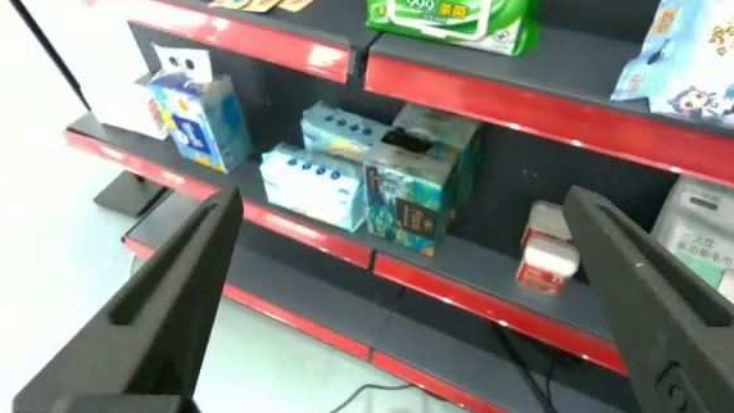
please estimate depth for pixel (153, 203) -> About 1419 mm from the camera.
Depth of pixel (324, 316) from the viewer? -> Close to 1016 mm.
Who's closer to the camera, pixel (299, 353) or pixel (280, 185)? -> It's pixel (280, 185).
